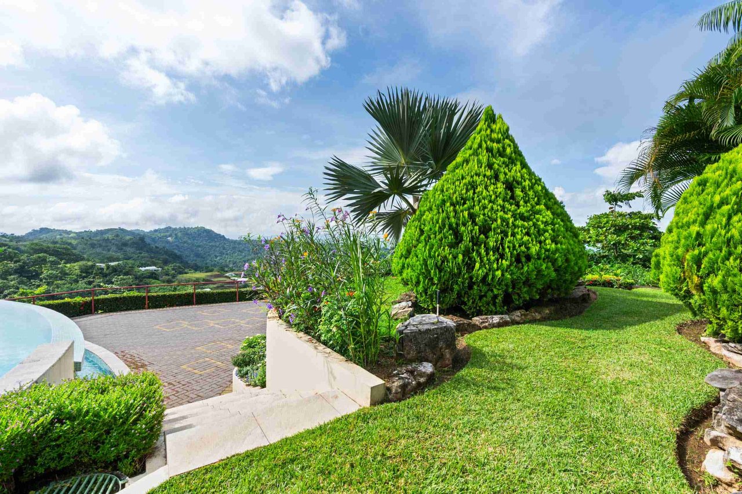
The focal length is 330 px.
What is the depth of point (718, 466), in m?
1.82
